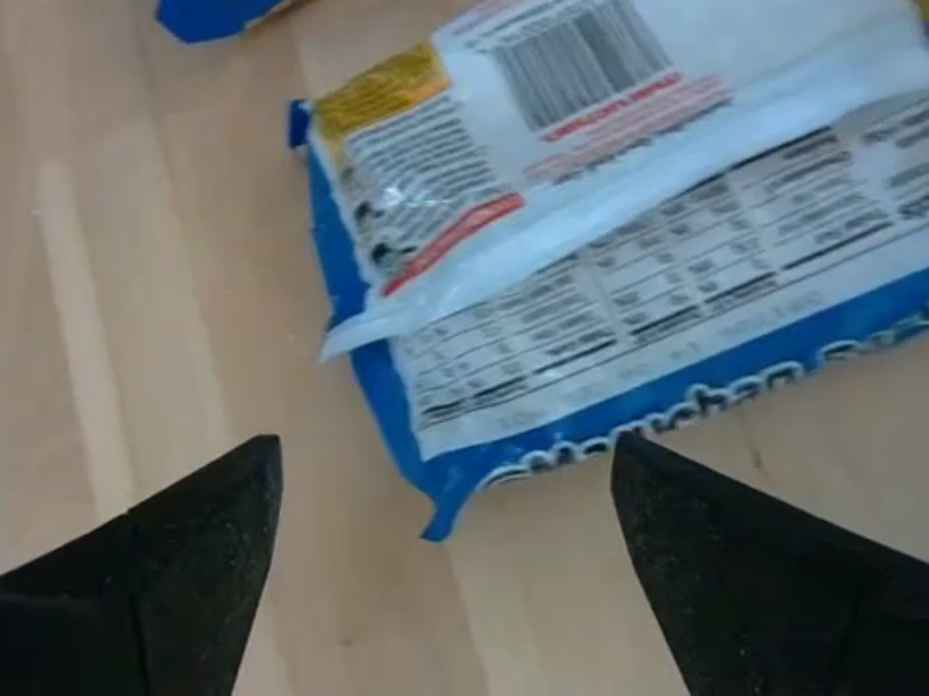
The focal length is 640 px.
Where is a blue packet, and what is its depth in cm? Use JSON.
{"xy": [833, 246], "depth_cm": 11.5}
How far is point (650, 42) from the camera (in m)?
0.130
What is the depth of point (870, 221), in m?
0.115
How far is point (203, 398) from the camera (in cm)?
18.0
